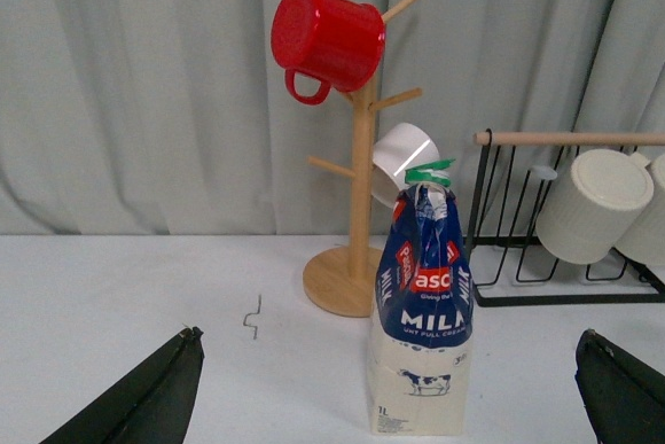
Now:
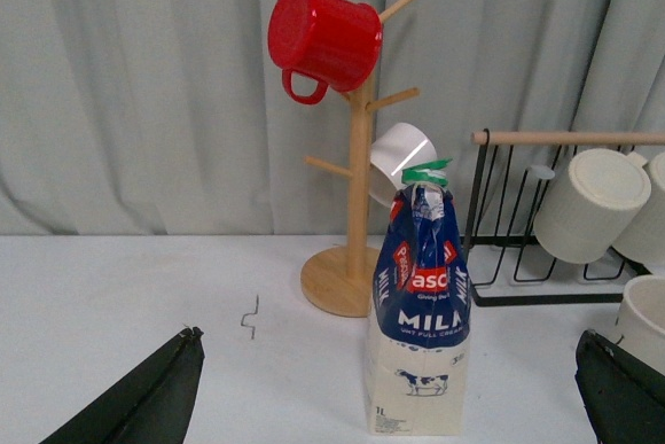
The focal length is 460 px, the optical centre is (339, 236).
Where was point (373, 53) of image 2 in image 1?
[375, 53]
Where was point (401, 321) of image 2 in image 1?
[404, 321]
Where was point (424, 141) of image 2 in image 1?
[427, 141]
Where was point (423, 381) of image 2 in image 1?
[426, 381]
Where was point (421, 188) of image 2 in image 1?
[424, 188]
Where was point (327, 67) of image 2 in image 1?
[330, 67]
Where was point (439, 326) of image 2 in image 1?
[442, 326]
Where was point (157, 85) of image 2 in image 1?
[160, 85]
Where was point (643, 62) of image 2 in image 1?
[646, 63]
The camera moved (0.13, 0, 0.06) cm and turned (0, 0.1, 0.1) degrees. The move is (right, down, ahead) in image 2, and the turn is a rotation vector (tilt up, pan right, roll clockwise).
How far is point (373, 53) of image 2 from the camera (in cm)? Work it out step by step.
In image 1: (375, 53)
Lens distortion: small
Corrected for the turn = (375, 53) rotated by (0, -0.1, -0.1) degrees = (374, 53)
Shift in x = 374 - 373 = 1 px, too small to triangulate
Depth by eye ≈ 37.3 cm
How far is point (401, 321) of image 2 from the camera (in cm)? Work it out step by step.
In image 1: (404, 321)
Lens distortion: small
Corrected for the turn = (404, 321) rotated by (0, -0.1, -0.1) degrees = (403, 321)
Shift in x = 403 - 401 = 2 px, too small to triangulate
Depth by eye ≈ 29.5 cm
